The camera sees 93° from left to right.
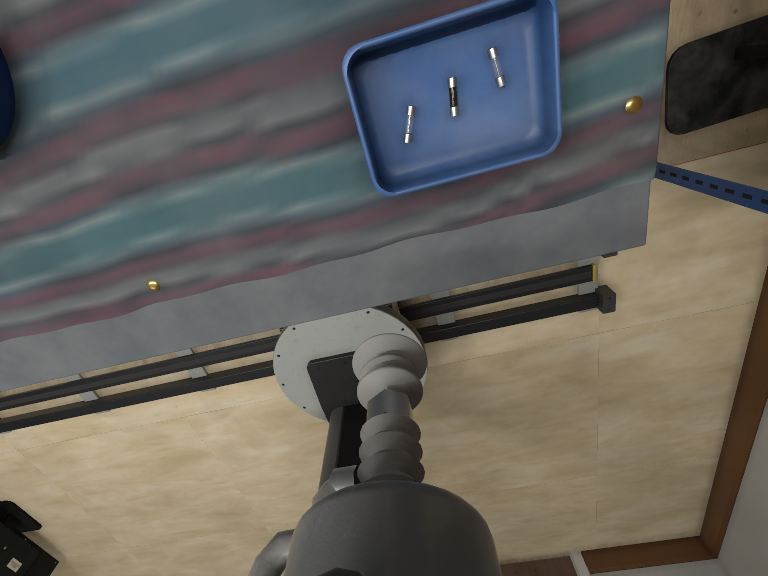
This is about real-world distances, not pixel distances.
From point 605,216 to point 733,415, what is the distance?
5.847 feet

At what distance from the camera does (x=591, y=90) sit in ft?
0.710

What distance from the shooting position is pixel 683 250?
3.676ft

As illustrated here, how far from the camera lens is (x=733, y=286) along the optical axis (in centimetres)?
117.9

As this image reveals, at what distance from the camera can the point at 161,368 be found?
51.77 inches

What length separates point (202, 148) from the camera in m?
0.232

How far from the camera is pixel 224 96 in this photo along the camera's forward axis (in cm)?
21.8

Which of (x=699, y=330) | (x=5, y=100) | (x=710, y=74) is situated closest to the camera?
(x=5, y=100)

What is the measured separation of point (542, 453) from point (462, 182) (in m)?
1.659

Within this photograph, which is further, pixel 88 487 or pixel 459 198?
pixel 88 487

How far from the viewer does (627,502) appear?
5.667 feet

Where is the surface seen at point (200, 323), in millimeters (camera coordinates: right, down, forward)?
(-149, 29, 297)

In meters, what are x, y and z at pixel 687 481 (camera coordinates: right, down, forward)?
(1.371, 0.874, 1.651)

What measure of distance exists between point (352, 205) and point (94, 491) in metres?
2.212

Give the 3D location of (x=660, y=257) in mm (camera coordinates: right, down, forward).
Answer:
(856, -94, 1132)

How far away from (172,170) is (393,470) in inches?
9.49

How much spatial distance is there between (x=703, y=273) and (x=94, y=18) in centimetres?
151.5

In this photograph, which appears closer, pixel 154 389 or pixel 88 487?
pixel 154 389

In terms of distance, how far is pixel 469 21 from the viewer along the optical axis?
19.5cm

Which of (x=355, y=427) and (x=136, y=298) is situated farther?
(x=355, y=427)

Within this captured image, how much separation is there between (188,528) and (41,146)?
2213mm

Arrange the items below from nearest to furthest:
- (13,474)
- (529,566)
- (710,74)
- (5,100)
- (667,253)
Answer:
(5,100) < (710,74) < (667,253) < (13,474) < (529,566)

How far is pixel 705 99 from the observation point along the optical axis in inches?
32.56
